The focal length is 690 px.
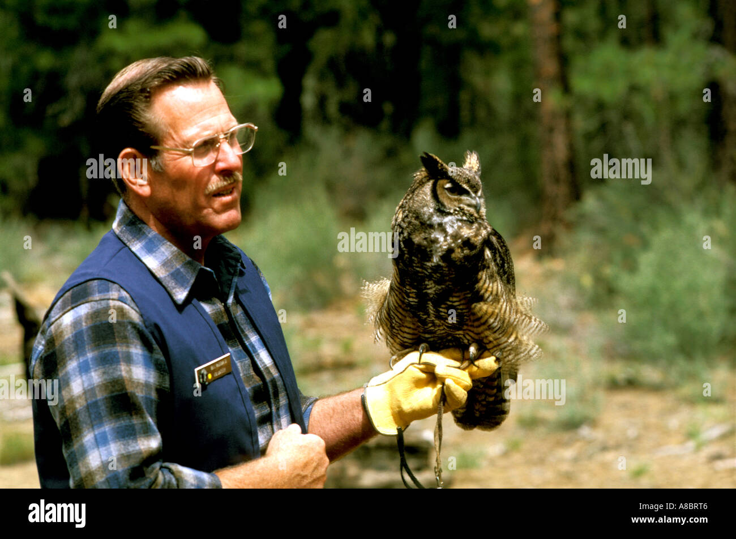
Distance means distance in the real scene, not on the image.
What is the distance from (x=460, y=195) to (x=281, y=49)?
4.40 m

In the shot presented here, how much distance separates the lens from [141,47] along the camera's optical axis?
7688 millimetres

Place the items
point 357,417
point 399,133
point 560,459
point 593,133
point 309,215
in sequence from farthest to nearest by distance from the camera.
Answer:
point 593,133 > point 309,215 > point 399,133 > point 560,459 > point 357,417

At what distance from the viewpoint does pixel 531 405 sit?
626 cm

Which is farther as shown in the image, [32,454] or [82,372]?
[32,454]

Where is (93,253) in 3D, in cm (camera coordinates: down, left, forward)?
(-4, 70, 177)

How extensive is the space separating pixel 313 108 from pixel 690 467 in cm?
618

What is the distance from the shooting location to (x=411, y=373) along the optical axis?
2334mm

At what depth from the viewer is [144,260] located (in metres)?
1.81

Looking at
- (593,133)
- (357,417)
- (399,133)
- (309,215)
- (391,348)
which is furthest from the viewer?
(593,133)

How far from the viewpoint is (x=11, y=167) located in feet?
36.0

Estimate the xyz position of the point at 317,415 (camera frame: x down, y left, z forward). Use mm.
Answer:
(477, 164, 2271)

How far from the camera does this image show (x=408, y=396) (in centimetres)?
230

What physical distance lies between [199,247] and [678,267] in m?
5.72

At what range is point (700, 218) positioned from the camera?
7.05 metres

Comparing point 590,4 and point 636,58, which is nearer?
point 636,58

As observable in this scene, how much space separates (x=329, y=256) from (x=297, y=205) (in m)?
1.97

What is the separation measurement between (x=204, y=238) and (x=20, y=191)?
38.8 ft

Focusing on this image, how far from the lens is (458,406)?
94.4 inches

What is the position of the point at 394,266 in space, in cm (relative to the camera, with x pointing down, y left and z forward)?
(-1, -9, 245)

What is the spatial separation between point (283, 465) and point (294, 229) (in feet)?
23.8

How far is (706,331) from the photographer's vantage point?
247 inches

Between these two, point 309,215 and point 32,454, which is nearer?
point 32,454
